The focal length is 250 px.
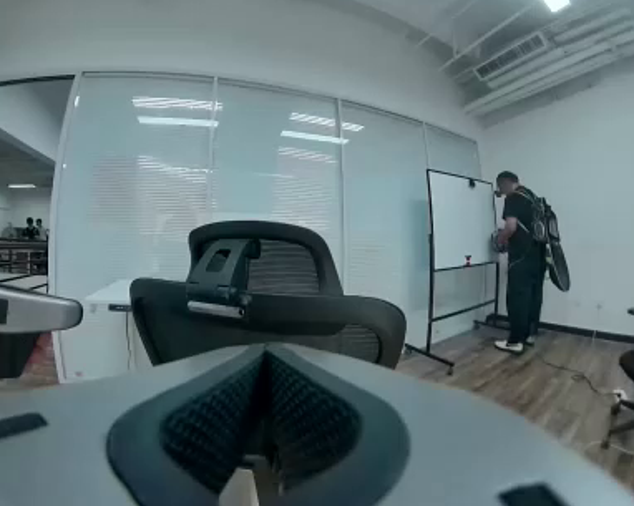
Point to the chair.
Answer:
[263,292]

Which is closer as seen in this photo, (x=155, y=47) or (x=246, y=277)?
(x=246, y=277)

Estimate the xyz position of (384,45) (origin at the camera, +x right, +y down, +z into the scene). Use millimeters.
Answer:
(838, -2199, 2225)

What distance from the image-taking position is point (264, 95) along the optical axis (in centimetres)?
174.7

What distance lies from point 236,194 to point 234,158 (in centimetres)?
27.9

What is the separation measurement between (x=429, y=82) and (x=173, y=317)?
3.373 metres

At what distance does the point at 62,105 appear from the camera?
110.1cm

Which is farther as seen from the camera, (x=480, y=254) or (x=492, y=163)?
(x=492, y=163)

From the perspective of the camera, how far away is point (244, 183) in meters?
1.730

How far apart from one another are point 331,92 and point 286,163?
2.681 feet

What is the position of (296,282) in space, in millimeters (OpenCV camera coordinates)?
(-35, 52, 433)

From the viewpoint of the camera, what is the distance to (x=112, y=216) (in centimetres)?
132.3

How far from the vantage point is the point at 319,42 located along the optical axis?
190.1 cm

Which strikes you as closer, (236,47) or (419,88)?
(236,47)

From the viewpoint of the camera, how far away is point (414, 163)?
2.407 metres

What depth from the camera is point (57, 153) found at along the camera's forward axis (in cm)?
108.3

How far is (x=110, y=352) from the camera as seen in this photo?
131.6cm

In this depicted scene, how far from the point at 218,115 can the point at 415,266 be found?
220.7 centimetres
